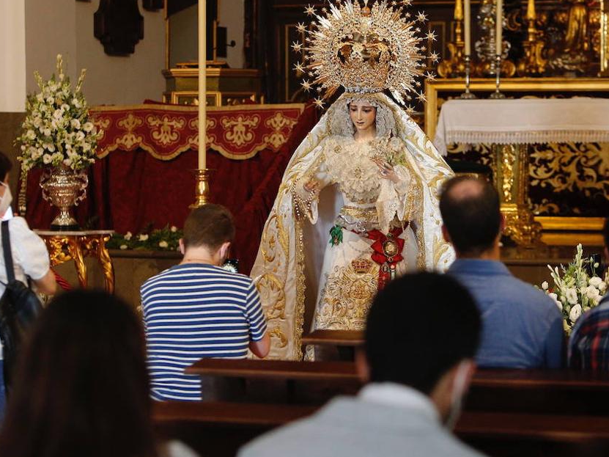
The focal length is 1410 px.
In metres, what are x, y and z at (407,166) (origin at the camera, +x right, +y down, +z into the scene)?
(0.52, -0.31, 7.08)

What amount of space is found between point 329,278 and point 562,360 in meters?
3.37

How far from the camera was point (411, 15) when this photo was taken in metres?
13.5

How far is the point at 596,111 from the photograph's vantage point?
9.15m

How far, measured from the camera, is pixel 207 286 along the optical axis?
4467mm

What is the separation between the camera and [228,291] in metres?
4.49

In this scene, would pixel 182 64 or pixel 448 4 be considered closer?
pixel 182 64

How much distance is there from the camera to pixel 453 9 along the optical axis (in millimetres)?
13185

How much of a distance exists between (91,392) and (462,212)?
6.09 feet

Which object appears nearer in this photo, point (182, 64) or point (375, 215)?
point (375, 215)

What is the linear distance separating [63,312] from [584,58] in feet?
32.8

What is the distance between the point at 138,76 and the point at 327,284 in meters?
5.65

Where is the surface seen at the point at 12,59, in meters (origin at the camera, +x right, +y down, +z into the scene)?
(-2.19, -1.27, 10.53)

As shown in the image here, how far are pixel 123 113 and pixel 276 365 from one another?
6.01 metres

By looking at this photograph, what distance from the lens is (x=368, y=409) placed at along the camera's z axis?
222 centimetres

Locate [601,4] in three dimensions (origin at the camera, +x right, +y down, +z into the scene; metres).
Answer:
(2.35, -1.77, 11.09)

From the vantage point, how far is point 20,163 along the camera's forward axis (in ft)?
33.8

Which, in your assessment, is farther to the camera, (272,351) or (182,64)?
(182,64)

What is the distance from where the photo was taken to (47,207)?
982cm

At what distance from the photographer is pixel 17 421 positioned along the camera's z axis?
85.0 inches

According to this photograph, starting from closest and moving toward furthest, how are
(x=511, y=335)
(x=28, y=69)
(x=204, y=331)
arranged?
(x=511, y=335)
(x=204, y=331)
(x=28, y=69)

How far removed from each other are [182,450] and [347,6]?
16.1 ft

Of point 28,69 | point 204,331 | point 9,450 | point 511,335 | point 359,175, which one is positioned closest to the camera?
point 9,450
